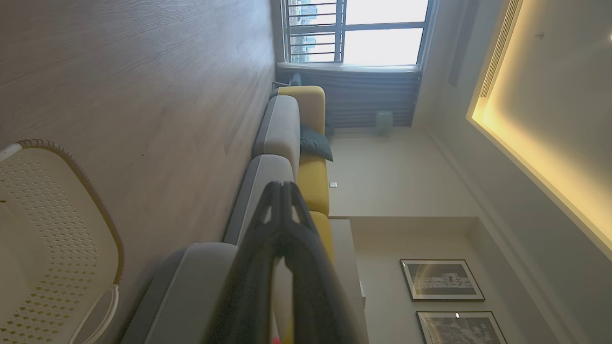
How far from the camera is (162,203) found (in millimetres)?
851

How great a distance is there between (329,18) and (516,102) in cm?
254.7

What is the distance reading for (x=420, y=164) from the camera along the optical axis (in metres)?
3.267

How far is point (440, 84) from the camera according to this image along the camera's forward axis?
393.8 cm

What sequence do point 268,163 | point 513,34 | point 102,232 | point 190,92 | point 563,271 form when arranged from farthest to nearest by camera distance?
point 513,34
point 563,271
point 268,163
point 190,92
point 102,232

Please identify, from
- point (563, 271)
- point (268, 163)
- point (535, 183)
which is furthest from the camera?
point (535, 183)

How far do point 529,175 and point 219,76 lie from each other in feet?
9.220

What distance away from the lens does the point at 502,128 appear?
3128 millimetres

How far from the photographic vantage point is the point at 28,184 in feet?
1.196

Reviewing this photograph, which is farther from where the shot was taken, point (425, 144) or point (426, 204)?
point (425, 144)

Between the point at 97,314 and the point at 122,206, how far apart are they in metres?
0.252

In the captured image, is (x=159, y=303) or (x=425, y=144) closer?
(x=159, y=303)

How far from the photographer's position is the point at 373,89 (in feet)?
12.018

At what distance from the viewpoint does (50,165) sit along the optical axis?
0.347 metres

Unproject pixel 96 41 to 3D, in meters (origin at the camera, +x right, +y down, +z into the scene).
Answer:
(-0.496, -0.309, 0.560)

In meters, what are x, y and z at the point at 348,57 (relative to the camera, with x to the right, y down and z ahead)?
(0.655, -1.814, 4.088)

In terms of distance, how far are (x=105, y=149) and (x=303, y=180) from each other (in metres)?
1.987

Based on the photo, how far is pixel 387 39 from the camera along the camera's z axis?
4.006 meters

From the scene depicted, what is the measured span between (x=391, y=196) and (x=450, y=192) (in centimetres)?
63.7

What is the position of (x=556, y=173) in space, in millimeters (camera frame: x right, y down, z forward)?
(2307, 15, 2490)

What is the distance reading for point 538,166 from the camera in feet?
8.779

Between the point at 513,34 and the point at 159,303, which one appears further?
the point at 513,34

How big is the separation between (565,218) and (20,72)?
10.192ft
